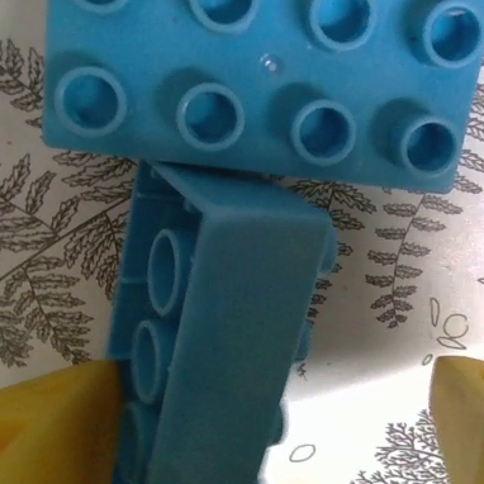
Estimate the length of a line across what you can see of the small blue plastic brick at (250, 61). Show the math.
Physical size ≈ 6.1 cm
Opposite edges: (49, 27), (472, 100)
Size in the image = √((472 - 49)² + (100 - 27)²) = 429 px
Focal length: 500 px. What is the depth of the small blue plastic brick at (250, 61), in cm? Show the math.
Distance = focal length · physical size / size in the image = 500 · 6.1 / 429 = 7.1 cm
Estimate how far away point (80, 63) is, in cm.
6.6
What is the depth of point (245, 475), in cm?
7.0
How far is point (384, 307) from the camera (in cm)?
10.5
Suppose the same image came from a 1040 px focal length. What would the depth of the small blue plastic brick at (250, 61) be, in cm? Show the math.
Distance = focal length · physical size / size in the image = 1040 · 6.1 / 429 = 14.8 cm
